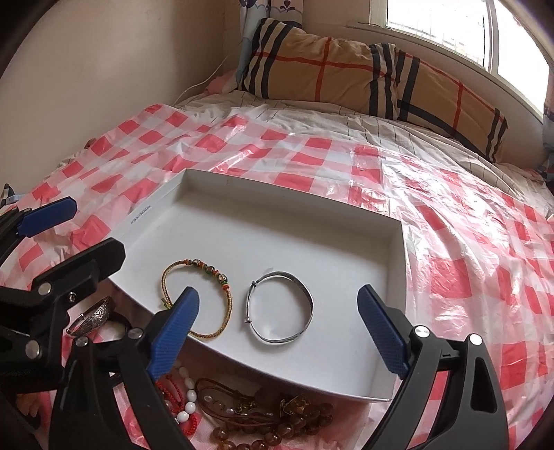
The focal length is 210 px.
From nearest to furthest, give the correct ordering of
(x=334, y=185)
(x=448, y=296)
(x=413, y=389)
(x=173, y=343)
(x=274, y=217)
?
(x=413, y=389)
(x=173, y=343)
(x=448, y=296)
(x=274, y=217)
(x=334, y=185)

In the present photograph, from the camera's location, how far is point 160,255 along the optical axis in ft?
0.691

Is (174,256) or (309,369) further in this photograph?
(174,256)

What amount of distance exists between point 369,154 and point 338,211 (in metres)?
0.277

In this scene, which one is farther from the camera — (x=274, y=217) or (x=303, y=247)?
(x=274, y=217)

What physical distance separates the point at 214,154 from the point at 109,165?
0.259m

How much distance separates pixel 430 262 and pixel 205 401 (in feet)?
0.860

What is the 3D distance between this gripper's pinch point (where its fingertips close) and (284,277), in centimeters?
6.9

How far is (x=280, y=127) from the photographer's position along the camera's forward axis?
541 millimetres

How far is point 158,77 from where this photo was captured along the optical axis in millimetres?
608

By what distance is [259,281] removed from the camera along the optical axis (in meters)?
0.191

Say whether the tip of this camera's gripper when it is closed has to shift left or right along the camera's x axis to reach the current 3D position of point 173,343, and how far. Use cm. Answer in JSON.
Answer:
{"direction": "left", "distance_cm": 4.7}

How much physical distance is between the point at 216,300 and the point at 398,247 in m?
0.186

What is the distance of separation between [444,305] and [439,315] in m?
0.015

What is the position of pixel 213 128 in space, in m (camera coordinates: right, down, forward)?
(-0.166, -0.268, 0.485)

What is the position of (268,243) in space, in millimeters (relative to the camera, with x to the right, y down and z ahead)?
(-10, 12, 226)

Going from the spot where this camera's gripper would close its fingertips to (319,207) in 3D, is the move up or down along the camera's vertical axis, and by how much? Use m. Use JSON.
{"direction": "up", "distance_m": 0.065}

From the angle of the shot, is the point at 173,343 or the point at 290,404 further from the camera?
the point at 290,404

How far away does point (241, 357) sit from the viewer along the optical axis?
143mm

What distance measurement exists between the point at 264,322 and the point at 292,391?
0.208ft

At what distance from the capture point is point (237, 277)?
19.7 centimetres

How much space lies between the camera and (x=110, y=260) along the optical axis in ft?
0.261

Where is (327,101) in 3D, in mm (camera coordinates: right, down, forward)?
(184, -484, 671)

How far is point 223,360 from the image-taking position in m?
0.139

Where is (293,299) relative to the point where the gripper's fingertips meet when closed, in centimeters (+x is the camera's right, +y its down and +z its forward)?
(1.2, 2.3, 5.2)

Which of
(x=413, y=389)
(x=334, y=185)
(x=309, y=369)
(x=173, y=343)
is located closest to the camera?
(x=413, y=389)

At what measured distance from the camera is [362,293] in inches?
4.18
